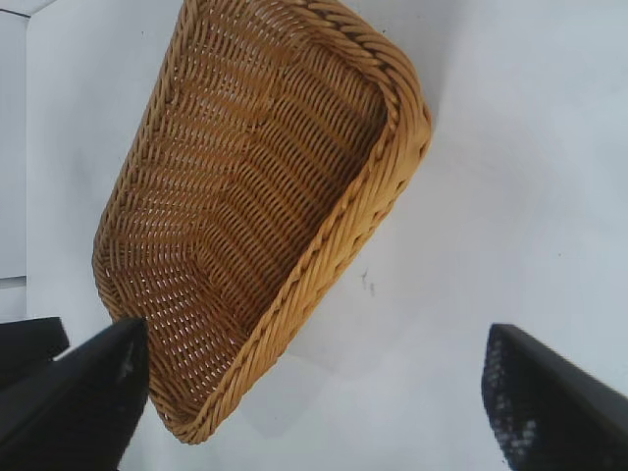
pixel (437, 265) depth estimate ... 0.30 meters
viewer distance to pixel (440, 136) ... 0.30 meters
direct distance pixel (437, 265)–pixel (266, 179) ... 0.15 meters
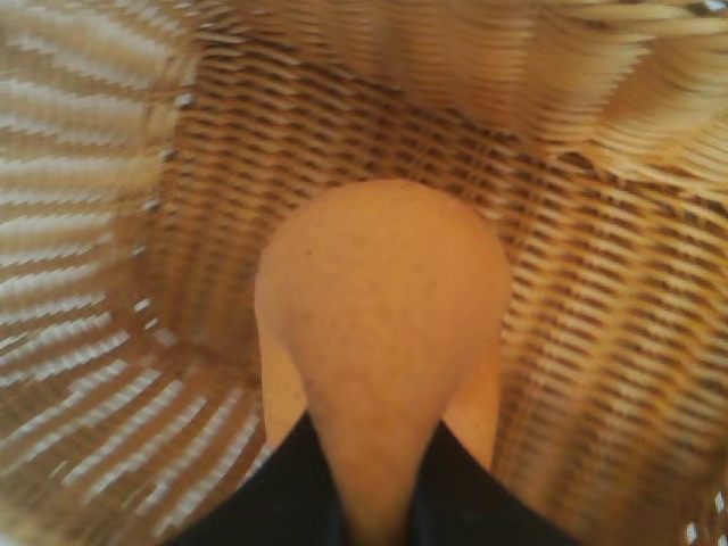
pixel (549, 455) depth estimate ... 0.21 meters
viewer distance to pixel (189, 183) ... 0.24 meters
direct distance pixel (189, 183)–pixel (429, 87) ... 0.11 meters
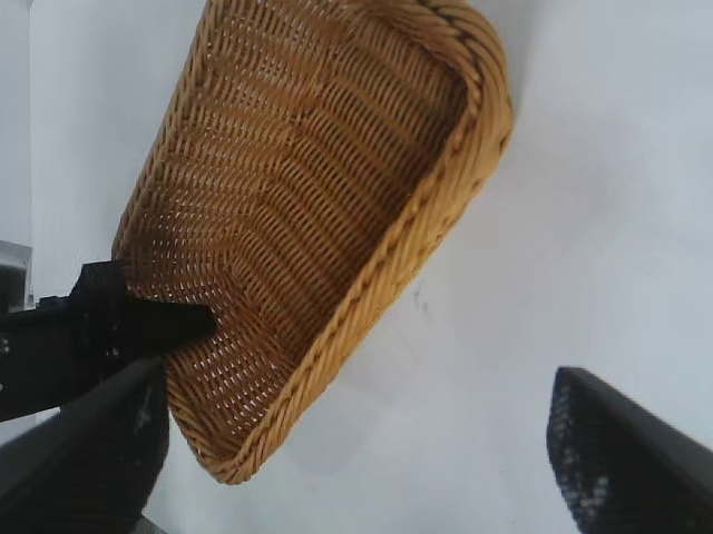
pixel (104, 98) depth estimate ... 0.54 meters
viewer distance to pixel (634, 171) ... 0.26 meters
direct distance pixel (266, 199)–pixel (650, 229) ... 0.24 meters
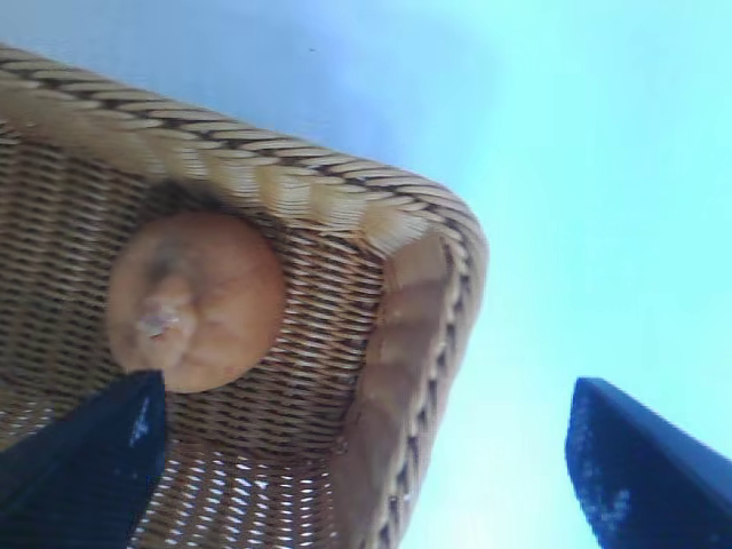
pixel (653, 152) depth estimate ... 0.32 meters
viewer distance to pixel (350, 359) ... 0.31 meters
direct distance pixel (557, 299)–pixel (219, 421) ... 0.19 meters
